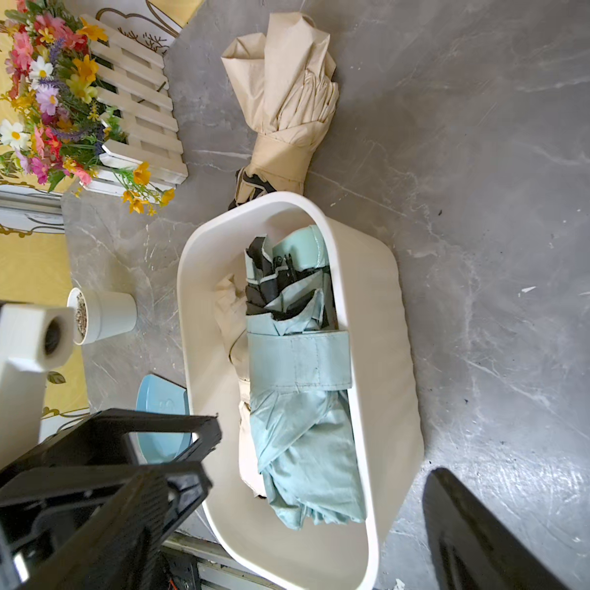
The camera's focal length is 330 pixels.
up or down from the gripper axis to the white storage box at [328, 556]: Down.
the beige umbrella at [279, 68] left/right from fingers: Left 10 millimetres.
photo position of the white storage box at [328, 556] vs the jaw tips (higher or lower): Lower.
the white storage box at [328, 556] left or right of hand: Right.
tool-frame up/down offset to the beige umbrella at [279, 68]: Up 124 millimetres.
